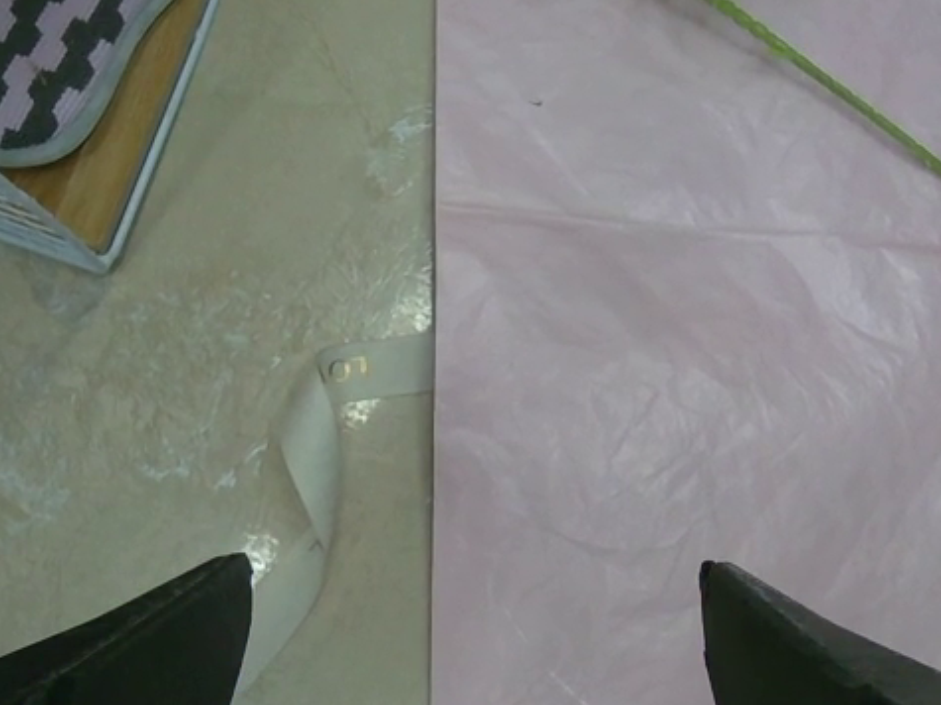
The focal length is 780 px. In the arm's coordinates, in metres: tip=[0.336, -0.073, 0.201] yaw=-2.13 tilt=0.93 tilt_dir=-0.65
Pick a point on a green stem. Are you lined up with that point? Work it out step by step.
Green stem: at (726, 6)
Going straight down, the gripper lands at: (438, 540)
Gap right in the picture ~ 0.131 m
Gap up in the picture ~ 0.247 m
Picture right, in the arm's axes = (cos(yaw), sin(yaw)) = (cos(-2.13), sin(-2.13)) = (-0.531, -0.848)
Picture up, in the arm's axes = (-sin(yaw), cos(yaw)) = (0.848, -0.531)
Move = gap right * picture right + gap up * picture up = 0.131 * (-0.531, -0.848) + 0.247 * (0.848, -0.531) = (0.140, -0.242) m
Target = tip + move = (0.336, -0.073) + (0.140, -0.242) = (0.476, -0.315) m
Length of the move = sqrt(0.140**2 + (-0.242)**2) = 0.280 m
Lined up (within 0.02 m)? 0.280 >= 0.02, so no
